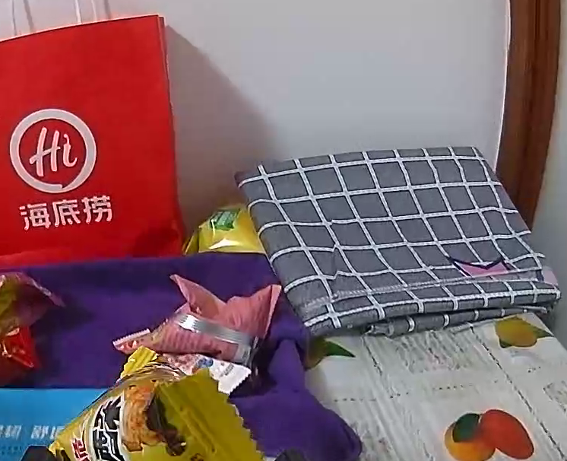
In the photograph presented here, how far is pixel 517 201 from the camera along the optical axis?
636 millimetres

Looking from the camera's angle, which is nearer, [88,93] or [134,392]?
[134,392]

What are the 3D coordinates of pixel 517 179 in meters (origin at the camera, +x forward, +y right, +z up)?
(0.625, 0.345, 0.091)

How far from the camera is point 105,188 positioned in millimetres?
422

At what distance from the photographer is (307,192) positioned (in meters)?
0.521

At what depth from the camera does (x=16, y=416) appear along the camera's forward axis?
218 mm

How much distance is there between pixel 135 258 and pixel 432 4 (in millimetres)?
480

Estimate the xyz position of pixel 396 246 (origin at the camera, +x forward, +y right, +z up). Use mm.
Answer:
(491, 120, -12)

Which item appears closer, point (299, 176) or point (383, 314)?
point (383, 314)

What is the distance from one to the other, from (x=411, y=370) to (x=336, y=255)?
0.134 metres

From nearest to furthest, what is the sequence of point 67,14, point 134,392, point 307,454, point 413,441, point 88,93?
point 134,392, point 307,454, point 413,441, point 88,93, point 67,14

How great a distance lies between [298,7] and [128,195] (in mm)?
294

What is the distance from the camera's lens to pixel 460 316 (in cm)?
43.4

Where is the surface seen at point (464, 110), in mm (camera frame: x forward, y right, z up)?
(600, 252, 172)

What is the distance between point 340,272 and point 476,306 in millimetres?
143

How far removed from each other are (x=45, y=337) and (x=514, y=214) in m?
0.570

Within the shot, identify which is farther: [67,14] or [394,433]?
[67,14]

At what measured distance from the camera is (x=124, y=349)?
354 millimetres

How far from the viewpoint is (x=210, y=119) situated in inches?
21.00

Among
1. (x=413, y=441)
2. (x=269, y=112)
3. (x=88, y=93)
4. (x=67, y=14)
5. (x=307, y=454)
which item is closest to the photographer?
(x=307, y=454)

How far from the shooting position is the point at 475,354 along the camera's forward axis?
401mm

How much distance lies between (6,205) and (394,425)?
0.404 m

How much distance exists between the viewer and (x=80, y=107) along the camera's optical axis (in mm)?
387
